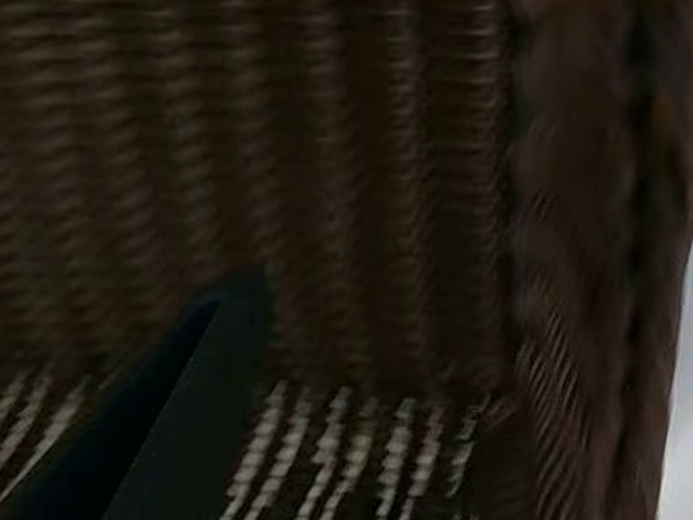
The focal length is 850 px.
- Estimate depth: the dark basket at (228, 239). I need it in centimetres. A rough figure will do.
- 27cm from the camera.
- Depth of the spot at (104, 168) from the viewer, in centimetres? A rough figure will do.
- Close to 27cm.
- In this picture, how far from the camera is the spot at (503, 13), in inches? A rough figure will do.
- Maybe 9in.
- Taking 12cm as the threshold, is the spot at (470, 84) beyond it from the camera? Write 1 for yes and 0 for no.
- 1
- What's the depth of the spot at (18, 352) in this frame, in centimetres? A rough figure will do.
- 30cm or so.
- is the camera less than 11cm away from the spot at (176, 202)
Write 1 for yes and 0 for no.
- 0
